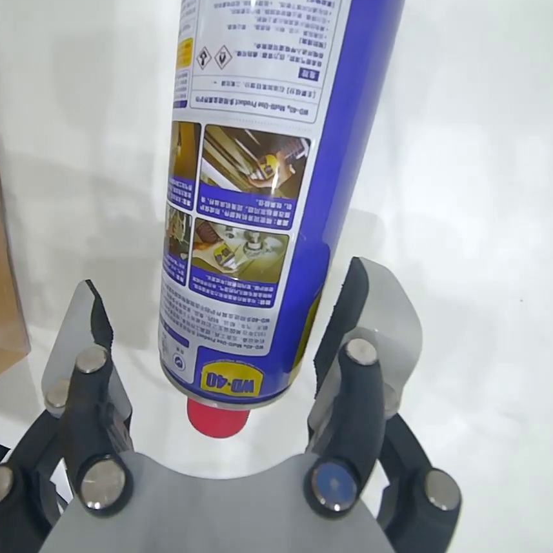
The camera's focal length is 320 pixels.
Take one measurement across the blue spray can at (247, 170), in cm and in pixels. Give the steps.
Physical size ≈ 5.8 cm
Edges: (169, 163), (355, 181)
Size in the image = √((355 - 169)² + (181 - 163)²) = 187 px
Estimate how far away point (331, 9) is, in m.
0.073
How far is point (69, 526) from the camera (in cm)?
5.7
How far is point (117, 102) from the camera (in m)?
0.157
